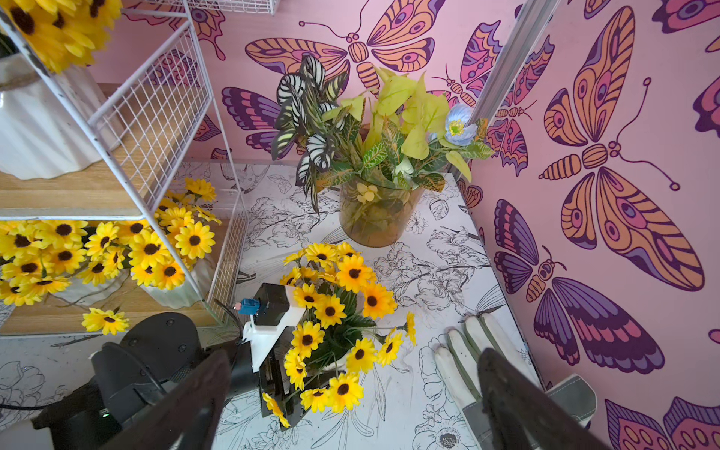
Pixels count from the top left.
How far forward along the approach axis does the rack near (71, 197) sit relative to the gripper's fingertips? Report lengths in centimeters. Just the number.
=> 12.0
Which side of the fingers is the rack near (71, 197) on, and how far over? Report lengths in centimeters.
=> left: 22.3
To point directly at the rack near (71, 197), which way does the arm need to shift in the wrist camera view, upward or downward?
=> up
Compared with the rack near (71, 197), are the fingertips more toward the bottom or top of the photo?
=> bottom
